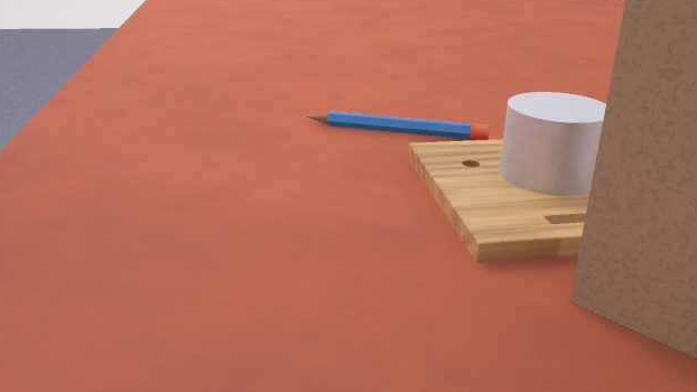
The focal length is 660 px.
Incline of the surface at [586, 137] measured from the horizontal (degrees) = 90
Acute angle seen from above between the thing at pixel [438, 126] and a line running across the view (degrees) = 13
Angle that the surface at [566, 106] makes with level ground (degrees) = 0
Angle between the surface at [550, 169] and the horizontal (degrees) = 90
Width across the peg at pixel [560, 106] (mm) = 55
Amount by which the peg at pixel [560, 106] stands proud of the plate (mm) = 40
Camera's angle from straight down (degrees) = 65
